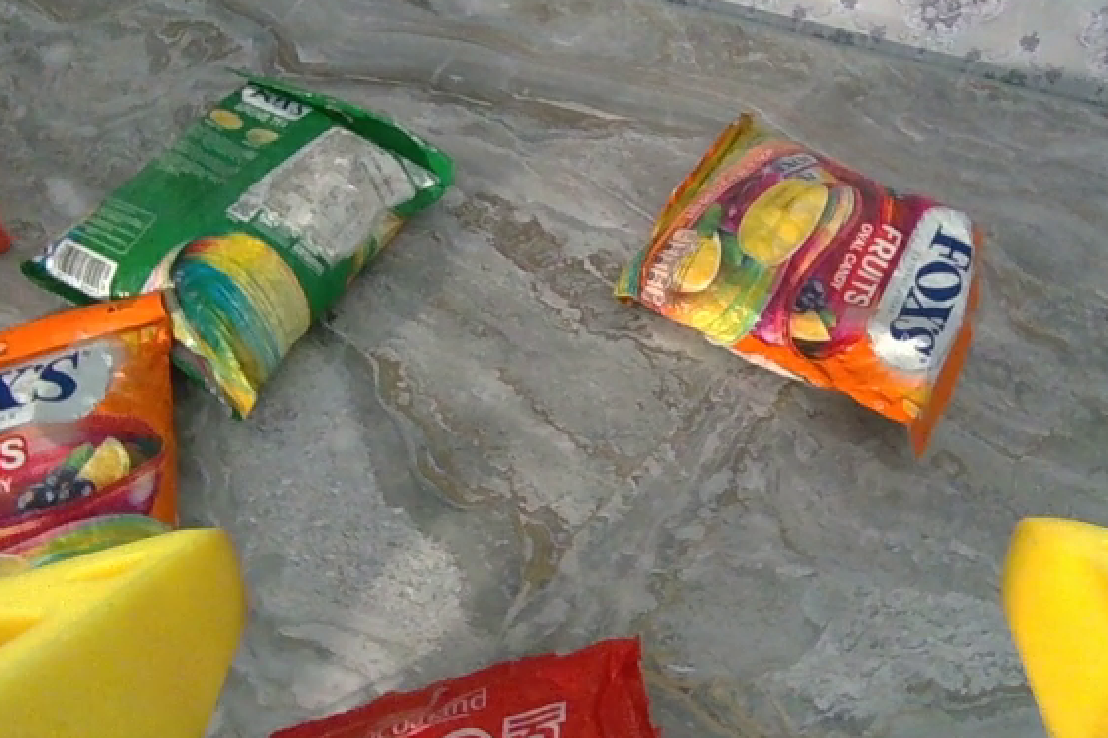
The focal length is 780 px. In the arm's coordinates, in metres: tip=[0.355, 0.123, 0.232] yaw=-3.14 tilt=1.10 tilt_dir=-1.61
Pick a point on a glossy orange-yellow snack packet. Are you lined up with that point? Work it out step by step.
Glossy orange-yellow snack packet: pixel (809, 274)
Going straight down, the gripper lands at: (586, 729)
Offset right in the image: about 0.097 m
Offset up in the image: about 0.179 m
Image right, in the arm's axes = (cos(yaw), sin(yaw)) = (cos(-3.14), sin(-3.14)) = (-1.000, -0.002)
Image up, in the arm's axes = (-sin(yaw), cos(yaw)) = (0.002, -1.000)
Move = offset right * image right + offset up * image up = 0.097 * (-1.000, -0.002) + 0.179 * (0.002, -1.000) = (-0.097, -0.179) m
Target = tip + move = (0.355, 0.123) + (-0.097, -0.179) = (0.258, -0.056) m
Distance to move = sqrt((-0.097)^2 + (-0.179)^2) = 0.204 m
Lined up (within 0.02 m)? 0.204 >= 0.02, so no
